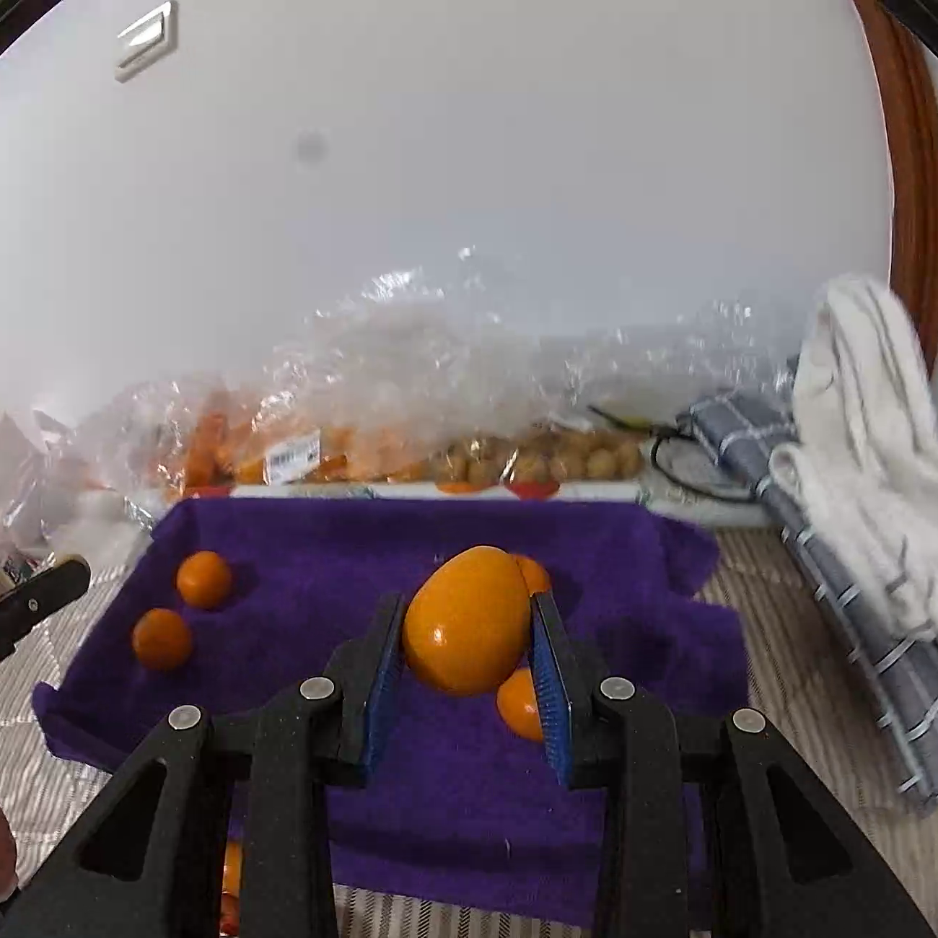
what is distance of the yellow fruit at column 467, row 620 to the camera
about 9.8 cm

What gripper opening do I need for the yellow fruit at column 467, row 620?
about 3.0 cm

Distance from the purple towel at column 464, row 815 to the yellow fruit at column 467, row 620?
about 11.6 cm

